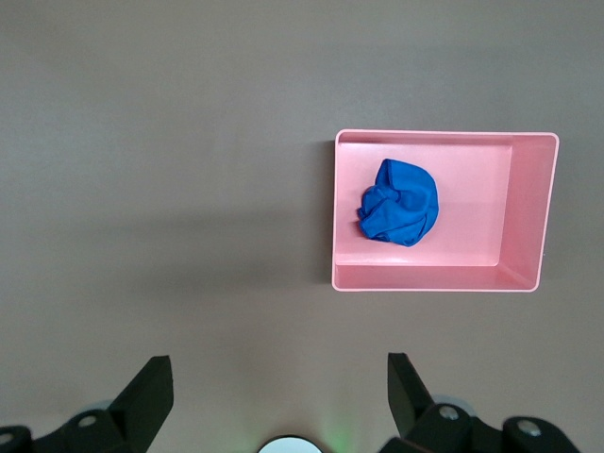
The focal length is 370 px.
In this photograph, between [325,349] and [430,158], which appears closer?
[430,158]

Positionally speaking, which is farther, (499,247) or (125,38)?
(499,247)

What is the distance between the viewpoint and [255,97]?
604 millimetres

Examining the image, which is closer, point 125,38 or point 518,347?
point 125,38

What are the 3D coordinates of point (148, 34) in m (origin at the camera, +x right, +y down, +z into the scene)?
(-0.251, -0.312, 0.584)

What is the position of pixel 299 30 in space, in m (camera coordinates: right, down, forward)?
(-0.007, -0.317, 0.583)

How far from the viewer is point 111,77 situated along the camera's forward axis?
597 millimetres

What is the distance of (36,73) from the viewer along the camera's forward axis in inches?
23.44

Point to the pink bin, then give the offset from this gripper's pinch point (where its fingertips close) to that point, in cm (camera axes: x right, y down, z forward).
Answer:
[528,217], offset (37.2, -7.7, 41.8)

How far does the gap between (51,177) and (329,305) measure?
1.775ft

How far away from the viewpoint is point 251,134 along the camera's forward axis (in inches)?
24.23

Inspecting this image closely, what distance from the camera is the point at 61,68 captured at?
0.594 metres

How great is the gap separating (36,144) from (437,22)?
2.293ft

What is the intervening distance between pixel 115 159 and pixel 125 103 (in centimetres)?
9.5

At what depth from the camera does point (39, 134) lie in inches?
24.21

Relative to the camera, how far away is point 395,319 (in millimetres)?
683

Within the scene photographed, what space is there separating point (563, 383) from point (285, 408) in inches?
21.65

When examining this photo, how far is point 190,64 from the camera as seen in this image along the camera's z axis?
0.593 meters
